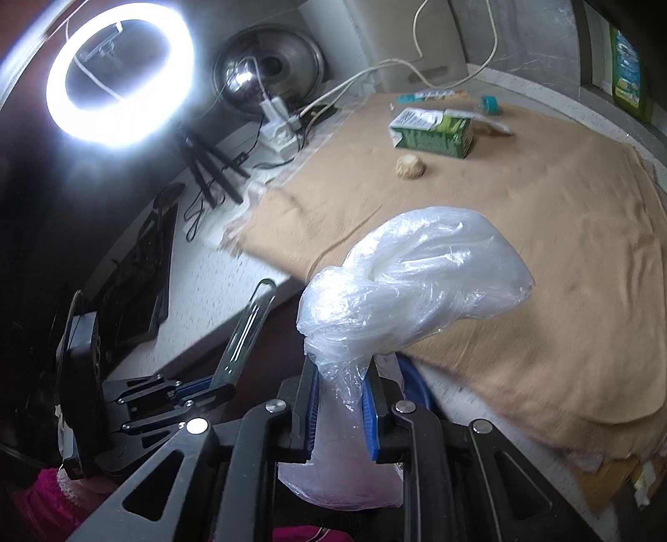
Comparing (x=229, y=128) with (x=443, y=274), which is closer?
(x=443, y=274)

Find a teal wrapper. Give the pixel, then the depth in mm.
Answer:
(425, 96), 300 mm

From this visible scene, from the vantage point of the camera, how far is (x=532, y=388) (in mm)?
132

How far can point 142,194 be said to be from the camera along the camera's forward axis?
1.882 feet

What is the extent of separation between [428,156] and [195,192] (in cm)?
55.3

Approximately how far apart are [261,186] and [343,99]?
0.42 meters

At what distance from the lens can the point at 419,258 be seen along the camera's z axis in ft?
0.34

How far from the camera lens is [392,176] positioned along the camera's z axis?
297 mm

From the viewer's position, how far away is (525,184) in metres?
0.22

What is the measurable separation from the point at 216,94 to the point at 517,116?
26.61 inches

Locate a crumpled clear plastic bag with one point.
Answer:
[417, 271]

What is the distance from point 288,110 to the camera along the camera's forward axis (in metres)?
0.42

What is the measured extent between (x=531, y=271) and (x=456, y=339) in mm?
89

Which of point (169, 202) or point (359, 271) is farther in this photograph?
point (169, 202)

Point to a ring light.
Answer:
(120, 71)

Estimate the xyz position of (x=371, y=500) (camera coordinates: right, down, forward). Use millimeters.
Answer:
(19, 111, 102)

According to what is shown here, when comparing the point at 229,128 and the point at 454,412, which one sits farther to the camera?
the point at 229,128

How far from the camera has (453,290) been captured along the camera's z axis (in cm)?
9.8

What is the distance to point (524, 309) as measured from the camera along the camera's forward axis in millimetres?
157

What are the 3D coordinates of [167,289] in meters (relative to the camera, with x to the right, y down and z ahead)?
(-0.294, 0.000, 0.382)
